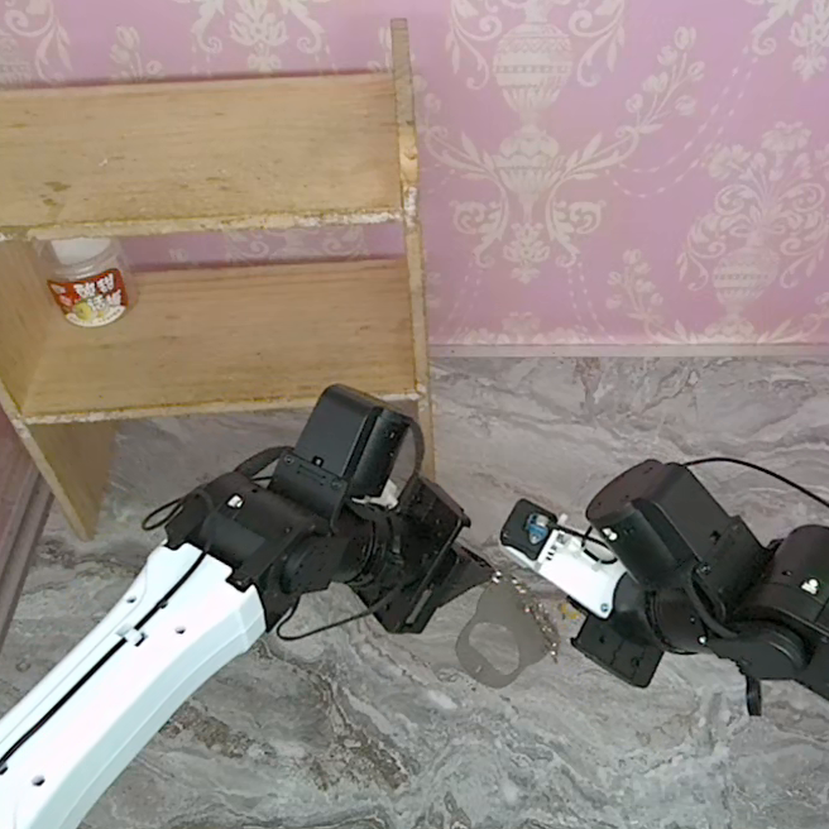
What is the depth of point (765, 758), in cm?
88.7
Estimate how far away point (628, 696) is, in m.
0.927
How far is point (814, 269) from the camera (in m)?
1.173
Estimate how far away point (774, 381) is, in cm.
120.8
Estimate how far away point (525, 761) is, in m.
0.887
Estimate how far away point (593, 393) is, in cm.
120.2
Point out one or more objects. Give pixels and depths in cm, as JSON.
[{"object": "wooden two-tier shelf", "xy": [192, 247], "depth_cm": 115.7}]
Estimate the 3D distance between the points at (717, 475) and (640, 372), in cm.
18.6
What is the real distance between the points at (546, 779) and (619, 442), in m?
0.427
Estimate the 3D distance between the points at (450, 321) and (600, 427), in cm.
25.0
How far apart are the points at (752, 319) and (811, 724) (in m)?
0.550
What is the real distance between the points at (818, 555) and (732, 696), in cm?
46.1
